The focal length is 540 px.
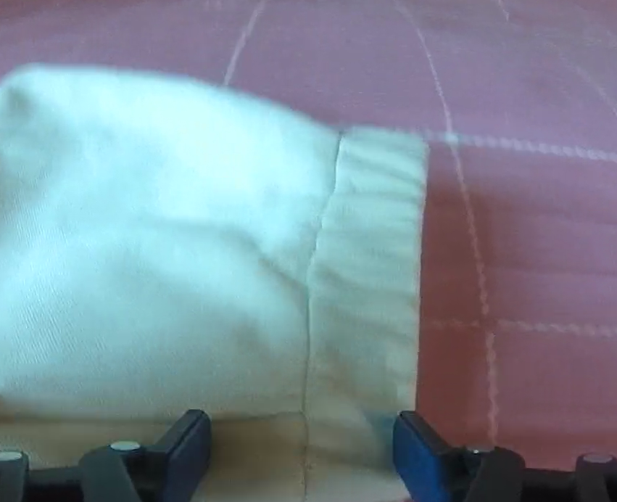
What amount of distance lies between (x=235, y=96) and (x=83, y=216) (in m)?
0.094

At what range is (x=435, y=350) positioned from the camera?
8.41 inches

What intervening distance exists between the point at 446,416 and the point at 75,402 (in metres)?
0.132

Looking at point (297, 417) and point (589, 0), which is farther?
point (589, 0)

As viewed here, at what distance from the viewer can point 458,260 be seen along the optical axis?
0.252m

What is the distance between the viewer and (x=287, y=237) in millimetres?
196

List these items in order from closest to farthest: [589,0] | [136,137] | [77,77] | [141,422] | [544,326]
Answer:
[141,422]
[544,326]
[136,137]
[77,77]
[589,0]

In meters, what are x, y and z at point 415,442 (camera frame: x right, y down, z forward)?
(0.024, 0.042, 0.113)

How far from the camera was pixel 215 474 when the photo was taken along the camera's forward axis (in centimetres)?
13.1

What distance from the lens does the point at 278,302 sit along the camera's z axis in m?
0.176

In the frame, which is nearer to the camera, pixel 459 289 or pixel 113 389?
pixel 113 389

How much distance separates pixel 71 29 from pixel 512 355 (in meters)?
0.492

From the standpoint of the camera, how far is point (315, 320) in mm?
171

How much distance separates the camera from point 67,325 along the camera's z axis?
0.180 m

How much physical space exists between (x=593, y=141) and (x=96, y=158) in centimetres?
31.6

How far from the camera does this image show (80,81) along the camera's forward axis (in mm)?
293

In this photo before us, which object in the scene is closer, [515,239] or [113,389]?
[113,389]

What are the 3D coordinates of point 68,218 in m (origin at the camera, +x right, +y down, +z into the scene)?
(-0.107, -0.016, 0.225)

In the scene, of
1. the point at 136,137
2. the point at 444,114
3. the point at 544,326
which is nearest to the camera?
the point at 544,326

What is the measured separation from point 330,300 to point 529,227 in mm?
148

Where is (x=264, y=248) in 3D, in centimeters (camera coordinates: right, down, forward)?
(-1.6, -0.1, 19.5)

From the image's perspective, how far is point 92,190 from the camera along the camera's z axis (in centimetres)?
23.8

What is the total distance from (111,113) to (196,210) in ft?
0.336
